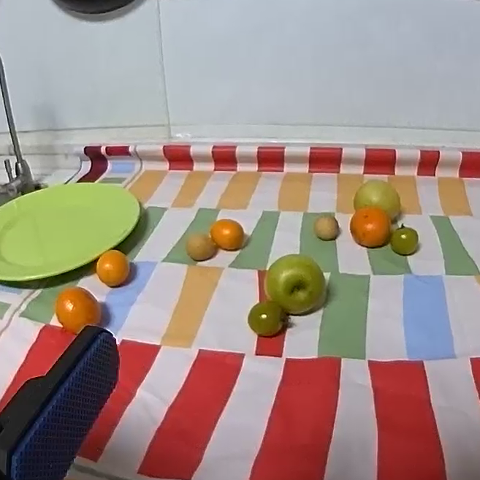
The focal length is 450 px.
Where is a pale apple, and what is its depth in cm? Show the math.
Position in the image: (376, 198)
Opposite edges: (357, 190), (401, 204)
Span in pixels = sqrt((401 - 357)^2 + (204 - 190)^2) = 46 px
Physical span: about 5.0 cm
Distance = focal length * physical span / span in pixels = 450 * 5.0 / 46 = 48.9 cm
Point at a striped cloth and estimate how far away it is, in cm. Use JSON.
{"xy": [334, 408], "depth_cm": 28.0}
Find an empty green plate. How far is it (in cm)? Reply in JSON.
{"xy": [53, 231], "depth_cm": 47.2}
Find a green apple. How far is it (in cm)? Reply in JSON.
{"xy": [294, 282], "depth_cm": 35.2}
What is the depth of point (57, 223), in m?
0.489
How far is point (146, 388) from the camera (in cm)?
29.2
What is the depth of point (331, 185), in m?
0.588
